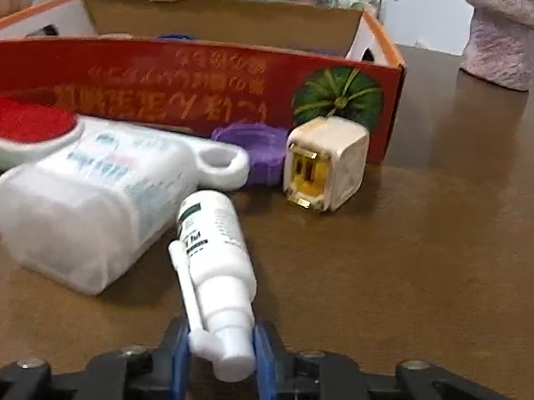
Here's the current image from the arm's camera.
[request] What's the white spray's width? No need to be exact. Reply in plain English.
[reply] I'd say 3 cm.
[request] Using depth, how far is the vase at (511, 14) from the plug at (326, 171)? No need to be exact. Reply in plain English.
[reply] Somewhere around 44 cm.
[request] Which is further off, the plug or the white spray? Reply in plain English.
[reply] The farther one is the plug.
